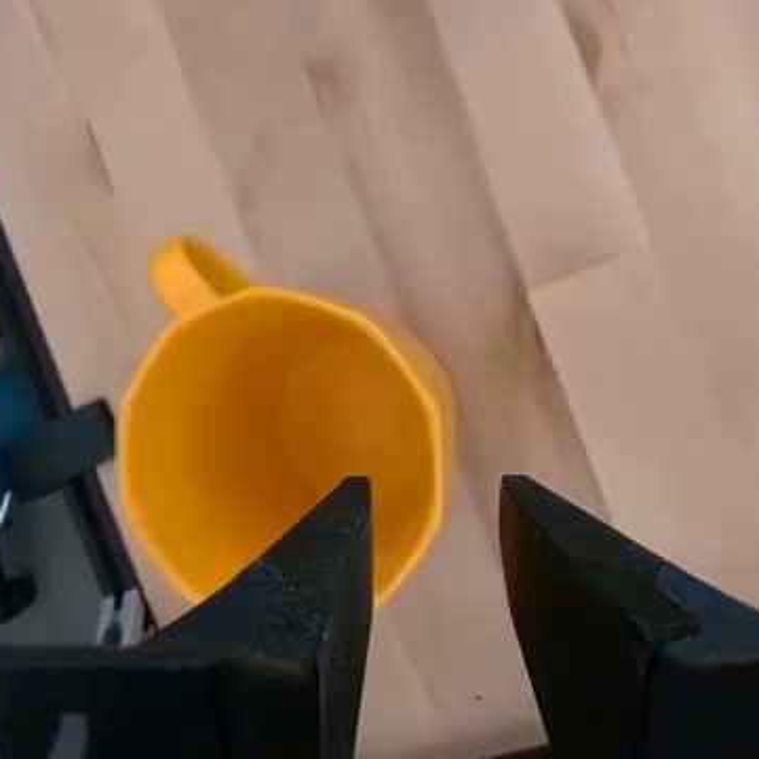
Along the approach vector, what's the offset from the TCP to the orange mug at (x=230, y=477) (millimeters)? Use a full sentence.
Moving straight along its axis, the tool tip reaches the level of the orange mug at (x=230, y=477) after 98 mm.

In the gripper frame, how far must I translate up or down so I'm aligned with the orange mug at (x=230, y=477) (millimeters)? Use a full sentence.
The gripper's vertical error to the orange mug at (x=230, y=477), expressed in its own frame, is 49 mm down.

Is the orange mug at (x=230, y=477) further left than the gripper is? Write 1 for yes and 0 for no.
1

